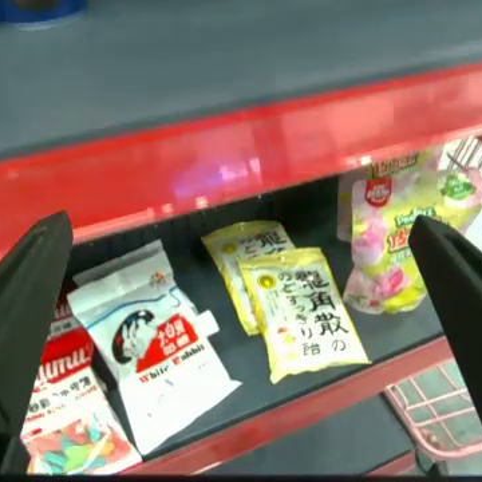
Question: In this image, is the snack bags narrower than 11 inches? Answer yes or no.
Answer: Yes

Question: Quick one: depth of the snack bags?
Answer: 23.2 inches

